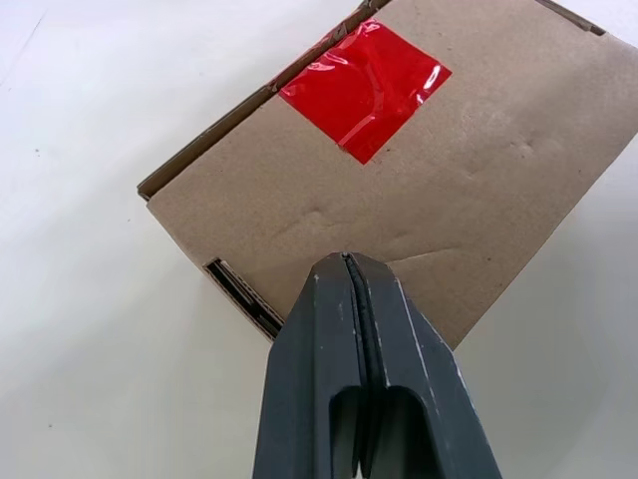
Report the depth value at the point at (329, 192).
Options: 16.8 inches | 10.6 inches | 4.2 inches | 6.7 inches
4.2 inches

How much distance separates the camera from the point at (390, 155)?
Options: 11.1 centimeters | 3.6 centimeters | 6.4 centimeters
11.1 centimeters

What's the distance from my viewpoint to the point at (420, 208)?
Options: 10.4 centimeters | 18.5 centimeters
10.4 centimeters

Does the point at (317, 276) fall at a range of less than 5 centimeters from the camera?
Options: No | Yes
No

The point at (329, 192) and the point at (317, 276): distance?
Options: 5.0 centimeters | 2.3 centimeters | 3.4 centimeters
3.4 centimeters

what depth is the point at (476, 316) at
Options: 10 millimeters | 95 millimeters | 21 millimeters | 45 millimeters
95 millimeters

